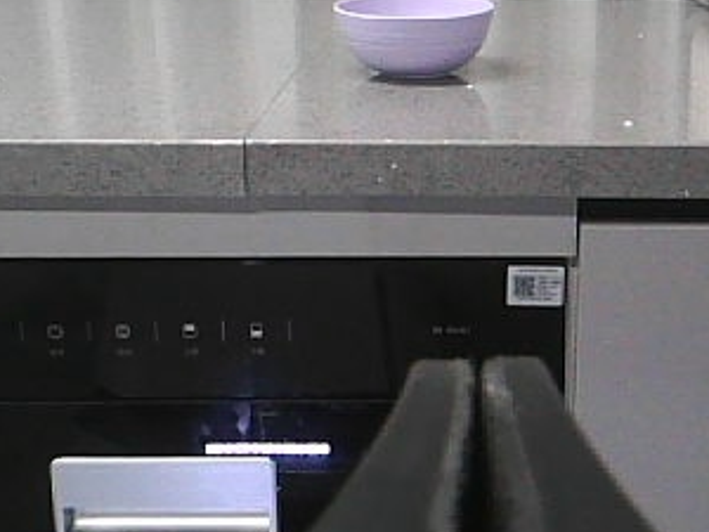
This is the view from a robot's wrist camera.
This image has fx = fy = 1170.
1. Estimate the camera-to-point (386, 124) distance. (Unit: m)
0.818 m
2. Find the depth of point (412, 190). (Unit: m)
0.784 m
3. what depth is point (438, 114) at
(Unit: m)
0.842 m
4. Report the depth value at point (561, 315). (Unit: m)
0.825 m
